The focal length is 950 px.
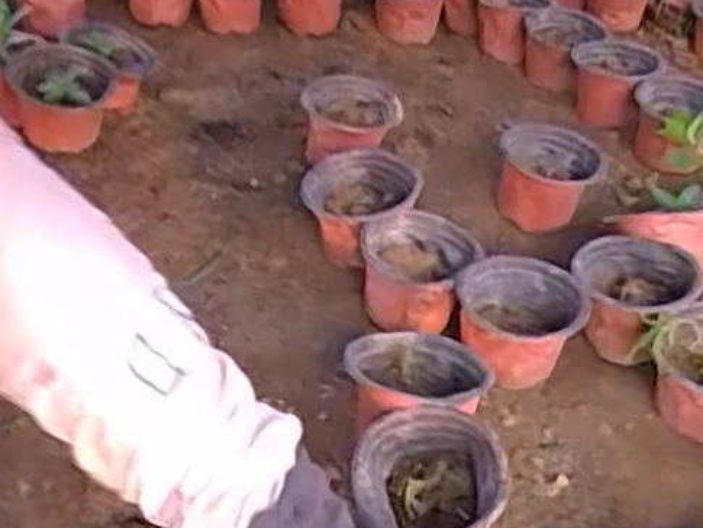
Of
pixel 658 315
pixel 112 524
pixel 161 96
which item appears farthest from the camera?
pixel 161 96

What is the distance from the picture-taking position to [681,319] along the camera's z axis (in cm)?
71.2

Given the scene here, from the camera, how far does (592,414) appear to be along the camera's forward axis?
726mm

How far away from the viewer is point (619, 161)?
104.4 cm

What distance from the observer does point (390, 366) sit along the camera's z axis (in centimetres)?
69.3

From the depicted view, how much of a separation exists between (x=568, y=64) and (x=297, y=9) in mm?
340

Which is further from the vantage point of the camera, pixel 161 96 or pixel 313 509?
pixel 161 96

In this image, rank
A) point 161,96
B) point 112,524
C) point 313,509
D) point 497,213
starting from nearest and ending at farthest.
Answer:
point 313,509, point 112,524, point 497,213, point 161,96

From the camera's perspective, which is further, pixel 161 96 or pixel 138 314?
pixel 161 96

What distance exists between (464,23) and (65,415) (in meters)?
0.972

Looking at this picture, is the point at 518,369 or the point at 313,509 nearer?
the point at 313,509

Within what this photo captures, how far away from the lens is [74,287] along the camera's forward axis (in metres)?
0.359

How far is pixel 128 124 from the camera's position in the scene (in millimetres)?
1023

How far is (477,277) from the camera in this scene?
0.770m

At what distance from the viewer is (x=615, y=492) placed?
663 millimetres

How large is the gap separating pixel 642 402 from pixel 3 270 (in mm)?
540

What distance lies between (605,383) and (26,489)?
0.443 m

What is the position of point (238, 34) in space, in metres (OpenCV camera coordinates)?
(-0.140, -0.286, 1.188)

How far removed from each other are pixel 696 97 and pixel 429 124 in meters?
0.287

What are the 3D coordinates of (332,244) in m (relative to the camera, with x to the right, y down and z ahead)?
(-0.016, -0.017, 0.828)

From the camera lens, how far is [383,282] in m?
0.764

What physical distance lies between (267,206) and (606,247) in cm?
31.5

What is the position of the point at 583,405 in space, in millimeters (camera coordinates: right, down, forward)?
(180, 109, 735)
